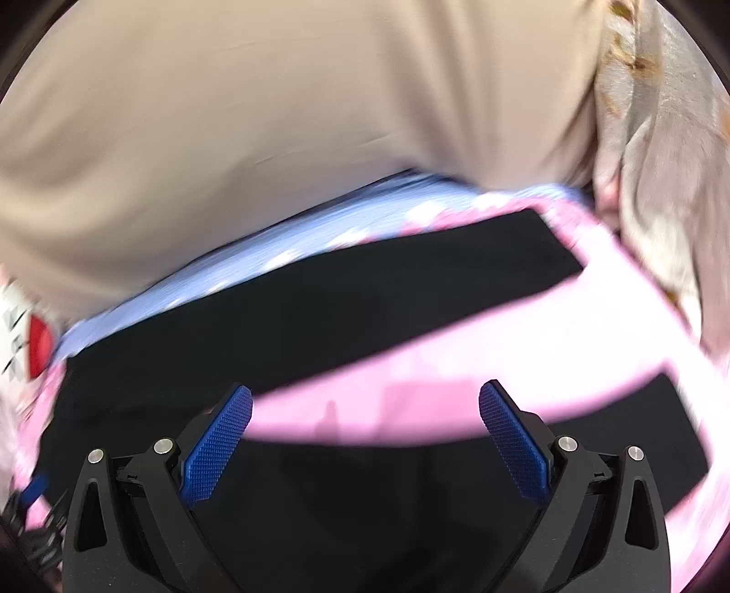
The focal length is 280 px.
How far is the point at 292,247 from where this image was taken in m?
0.344

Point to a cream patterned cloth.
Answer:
[648,160]

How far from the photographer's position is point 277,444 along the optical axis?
0.588 feet

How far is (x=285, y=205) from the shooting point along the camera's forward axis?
0.326 metres

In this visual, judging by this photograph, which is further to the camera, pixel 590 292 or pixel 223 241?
pixel 223 241

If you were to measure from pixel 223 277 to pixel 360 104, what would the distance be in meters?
0.274

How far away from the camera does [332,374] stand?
0.215m

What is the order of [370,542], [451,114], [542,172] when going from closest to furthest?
[370,542] < [451,114] < [542,172]

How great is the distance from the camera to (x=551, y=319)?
0.199 meters

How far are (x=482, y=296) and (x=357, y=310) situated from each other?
0.355 feet

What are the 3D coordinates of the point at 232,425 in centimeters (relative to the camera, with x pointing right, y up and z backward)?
(-5.1, -4.5, -9.3)

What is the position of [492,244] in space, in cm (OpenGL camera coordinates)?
(12.4, 6.2, -25.5)

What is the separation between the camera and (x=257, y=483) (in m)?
0.157

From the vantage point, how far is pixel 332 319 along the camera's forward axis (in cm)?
24.2

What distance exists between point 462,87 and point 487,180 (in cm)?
13.0

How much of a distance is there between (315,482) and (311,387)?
0.076 m

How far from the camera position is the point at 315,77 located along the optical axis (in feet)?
0.640

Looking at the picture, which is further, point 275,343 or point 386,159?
point 386,159
